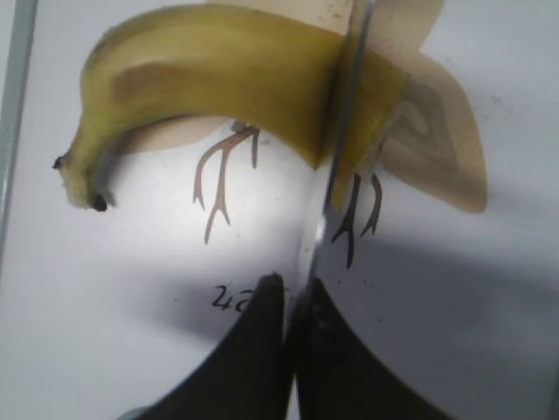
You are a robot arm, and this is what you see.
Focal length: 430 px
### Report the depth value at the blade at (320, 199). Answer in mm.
155 millimetres.

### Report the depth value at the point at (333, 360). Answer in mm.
78 millimetres.

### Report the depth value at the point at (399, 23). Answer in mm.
151 millimetres.

